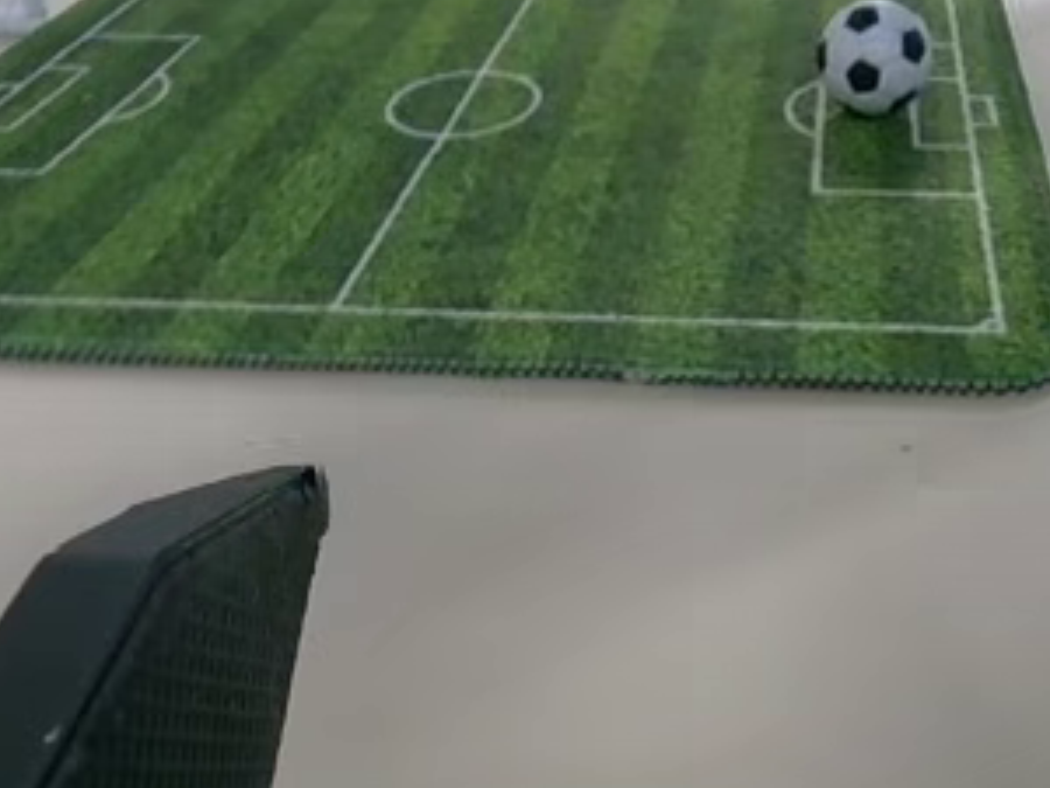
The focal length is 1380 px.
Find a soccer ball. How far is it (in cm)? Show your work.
Location: (876, 54)
Edge pixels: (824, 57), (929, 57)
Size in pixels = 929 - 824 = 105 px
Real size ≈ 2.1 cm
Depth = focal length × real size / size in pixels = 1380 × 2.1 / 105 = 27.6 cm
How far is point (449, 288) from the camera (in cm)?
21.8
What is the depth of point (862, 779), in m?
0.138
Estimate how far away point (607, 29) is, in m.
0.311
